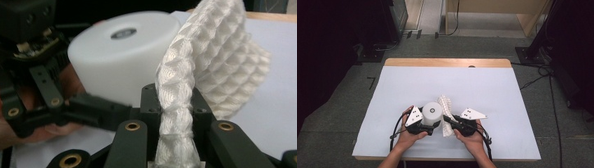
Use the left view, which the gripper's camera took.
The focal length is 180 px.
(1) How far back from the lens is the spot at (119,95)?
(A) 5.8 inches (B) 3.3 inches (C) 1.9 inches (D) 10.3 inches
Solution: A
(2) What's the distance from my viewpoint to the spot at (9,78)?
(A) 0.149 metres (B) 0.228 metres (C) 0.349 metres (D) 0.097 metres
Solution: A
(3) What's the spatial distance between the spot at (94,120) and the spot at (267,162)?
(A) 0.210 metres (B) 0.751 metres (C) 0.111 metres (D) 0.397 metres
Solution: C
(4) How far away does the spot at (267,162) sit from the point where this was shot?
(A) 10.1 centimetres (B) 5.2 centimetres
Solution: B
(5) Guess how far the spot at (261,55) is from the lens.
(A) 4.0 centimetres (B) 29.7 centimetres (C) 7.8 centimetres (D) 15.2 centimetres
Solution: D
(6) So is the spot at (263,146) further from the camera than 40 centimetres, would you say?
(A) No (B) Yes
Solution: A
